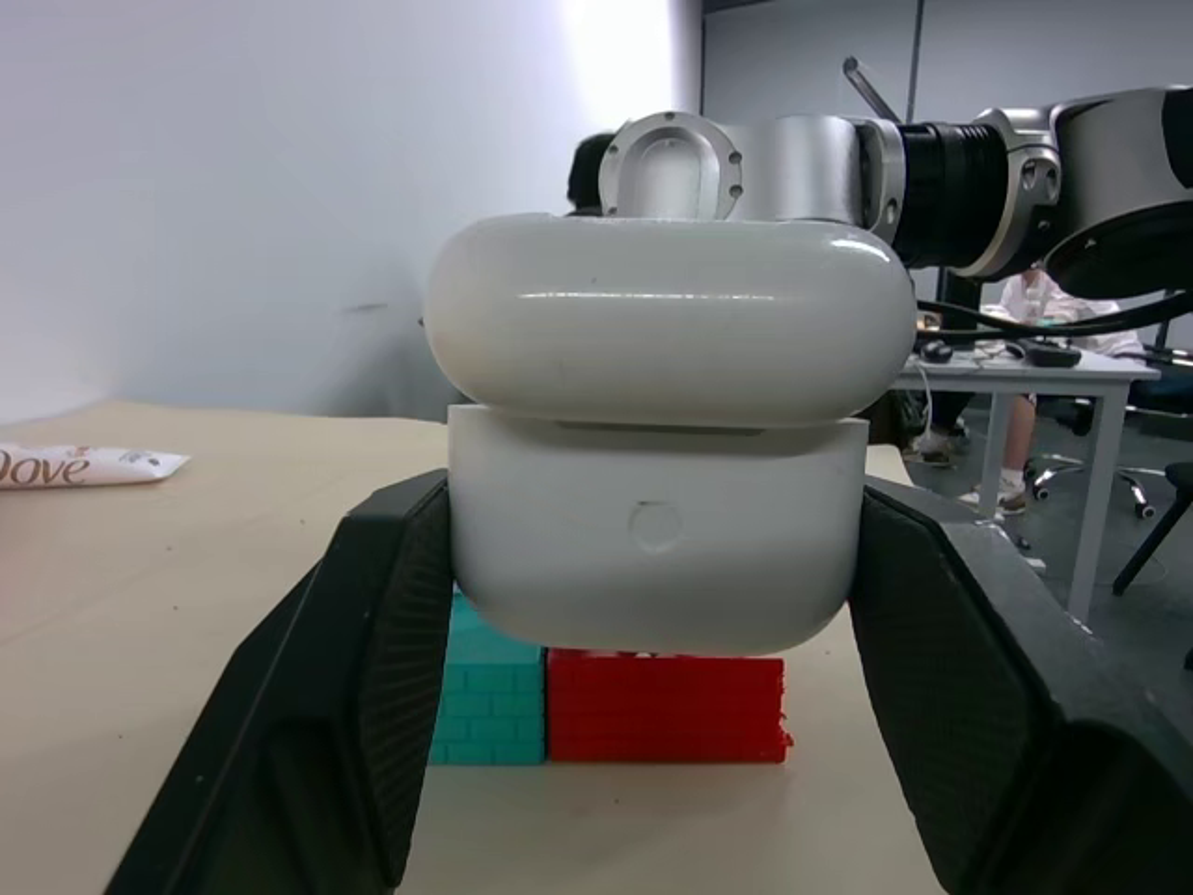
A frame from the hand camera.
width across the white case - 2.7 cm
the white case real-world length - 4.9 cm
